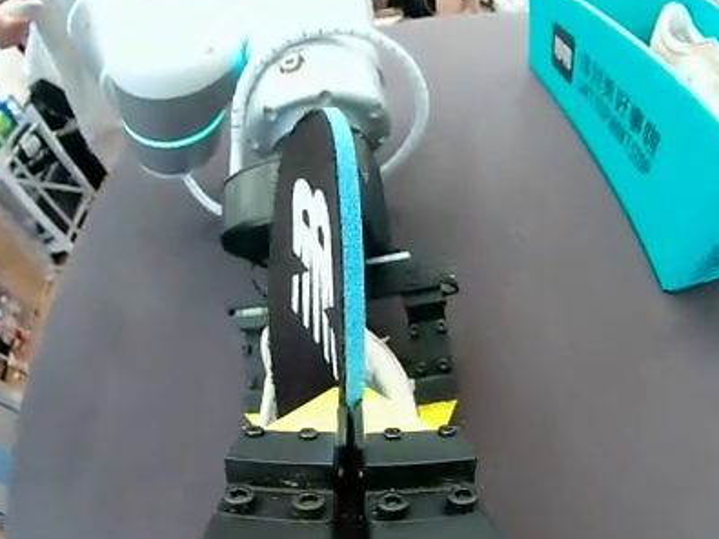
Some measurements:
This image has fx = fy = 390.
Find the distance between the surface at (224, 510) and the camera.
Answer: 0.065 m
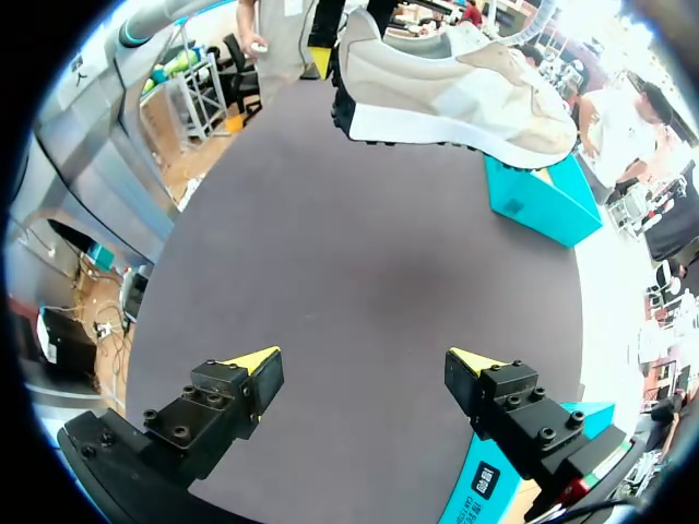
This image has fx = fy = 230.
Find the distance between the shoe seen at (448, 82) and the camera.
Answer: 0.123 m
